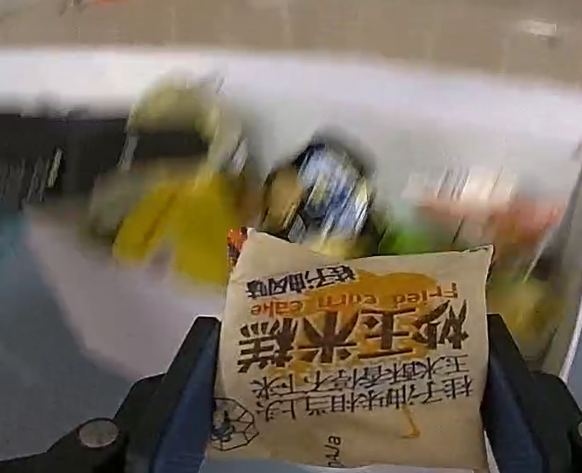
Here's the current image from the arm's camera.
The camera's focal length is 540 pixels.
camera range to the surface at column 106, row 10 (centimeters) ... 61
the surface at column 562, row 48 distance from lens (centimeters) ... 41
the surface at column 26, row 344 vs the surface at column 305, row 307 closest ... surface at column 305, row 307
